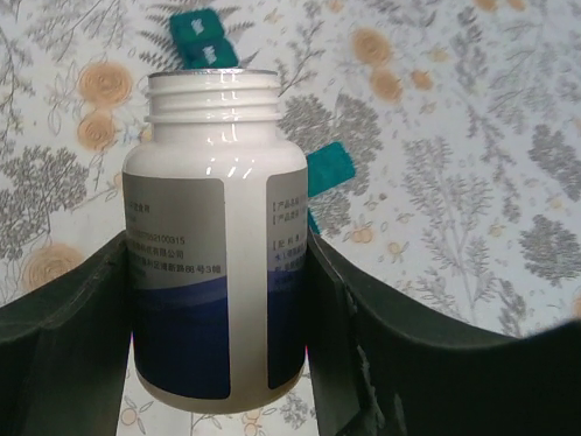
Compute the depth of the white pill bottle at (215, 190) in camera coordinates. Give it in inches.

About 4.0 in from the camera.

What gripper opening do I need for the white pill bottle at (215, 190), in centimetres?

That'd be about 4.5 cm.

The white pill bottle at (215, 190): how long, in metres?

It measures roughly 0.084 m.

